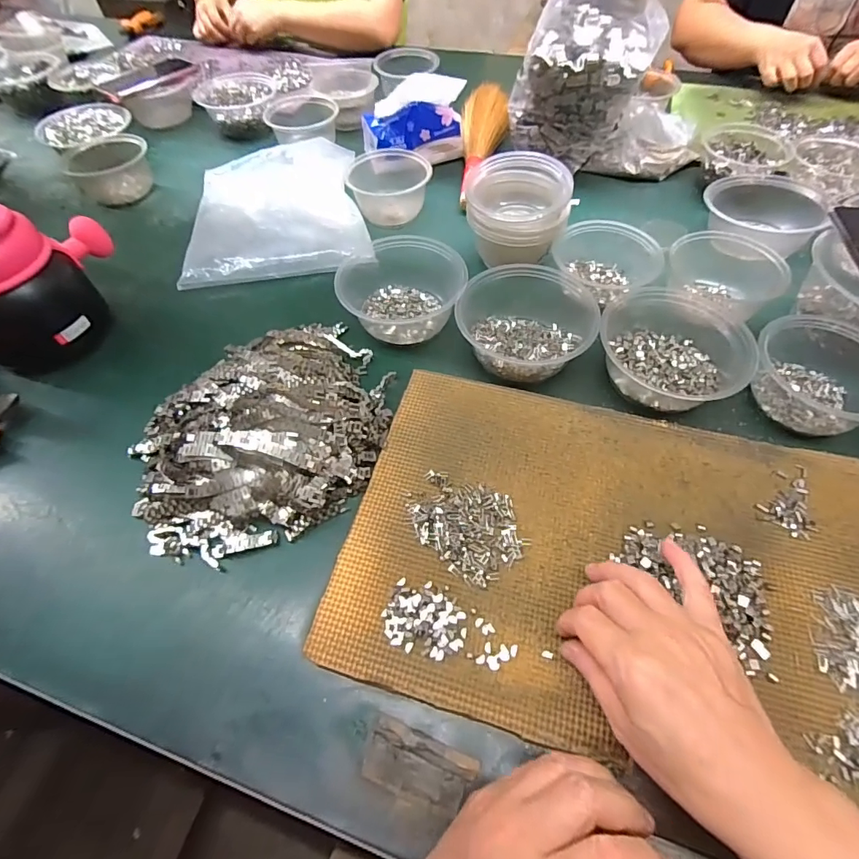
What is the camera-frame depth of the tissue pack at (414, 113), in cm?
69.8
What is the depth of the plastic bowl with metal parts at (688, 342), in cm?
45.1
